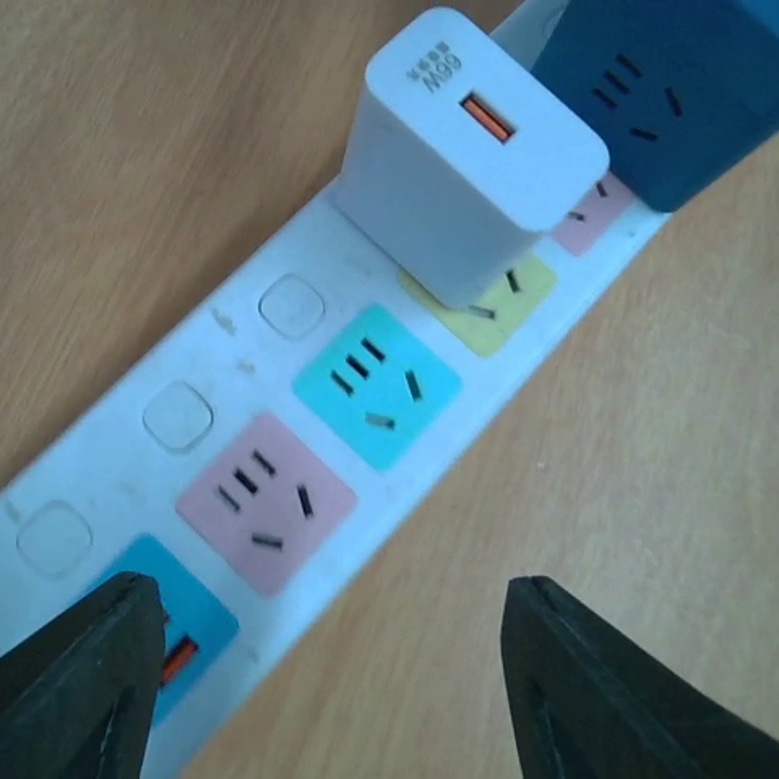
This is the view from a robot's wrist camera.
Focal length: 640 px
1. Relative to the gripper, is the plug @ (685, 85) on the right?
yep
2. In the image, does the plug appear up or down from the long white power strip?
up
3. Going by the photo, to move the long white power strip to where the plug is, would you go right or left?
right
